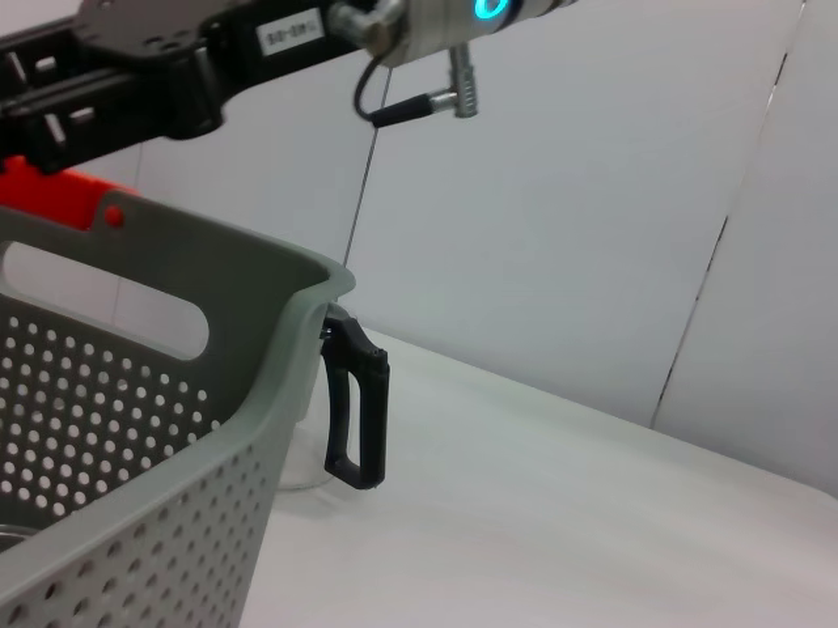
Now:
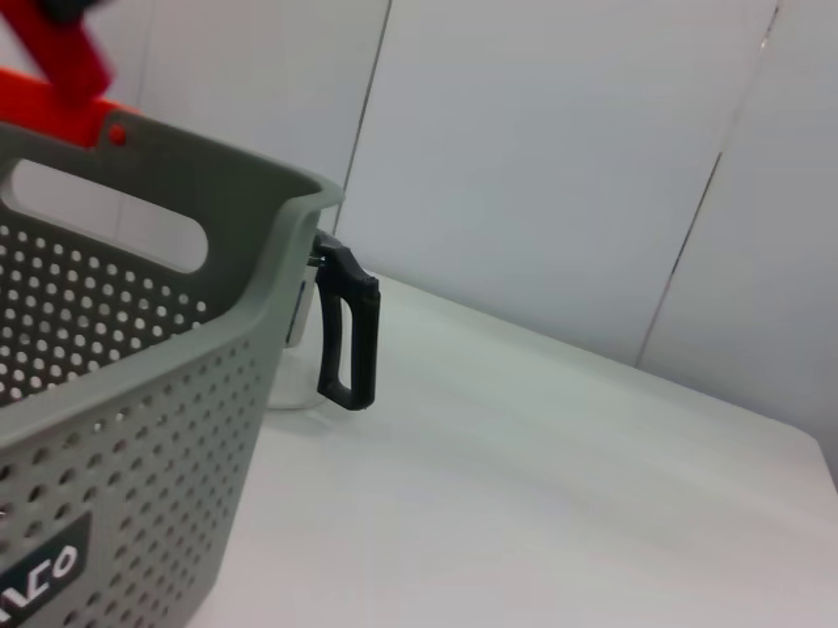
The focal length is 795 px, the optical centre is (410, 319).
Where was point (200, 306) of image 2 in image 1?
[201, 395]
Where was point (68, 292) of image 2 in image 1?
[62, 380]
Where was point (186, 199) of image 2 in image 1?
[187, 283]
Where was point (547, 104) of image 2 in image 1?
[553, 162]
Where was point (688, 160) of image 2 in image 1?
[697, 216]
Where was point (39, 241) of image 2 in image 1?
[32, 327]
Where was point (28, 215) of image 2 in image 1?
[20, 300]
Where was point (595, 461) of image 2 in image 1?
[616, 536]
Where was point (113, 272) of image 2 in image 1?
[109, 359]
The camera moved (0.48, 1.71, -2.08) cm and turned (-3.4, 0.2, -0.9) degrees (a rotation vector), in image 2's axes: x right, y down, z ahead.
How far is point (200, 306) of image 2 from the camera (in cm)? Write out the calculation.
Same point in image 1: (201, 395)
Lens distortion: small
Without the rotation = (201, 395) rotated by (3.4, -0.2, 0.9) degrees = (198, 344)
Shift in y = 344 − 306 = 38 px
Pixels from centre = 344 − 319 = 25 px
Depth = (focal length × move down − pixels from centre × move ahead) / shift = (795 × 1.71 − 25 × (-2.08)) / 38 = (1359.45 − (-52)) / 38 = 1411.45 / 38 = 37.1 cm
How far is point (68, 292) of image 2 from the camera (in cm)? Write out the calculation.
Same point in image 1: (62, 380)
Lens distortion: small
Without the rotation = (62, 380) rotated by (3.4, -0.2, 0.9) degrees = (59, 327)
Shift in y = 327 − 292 = 35 px
Pixels from centre = 327 − 319 = 8 px
Depth = (focal length × move down − pixels from centre × move ahead) / shift = (795 × 1.71 − 8 × (-2.08)) / 35 = (1359.45 − (-16.64)) / 35 = 1376.09 / 35 = 39.3 cm
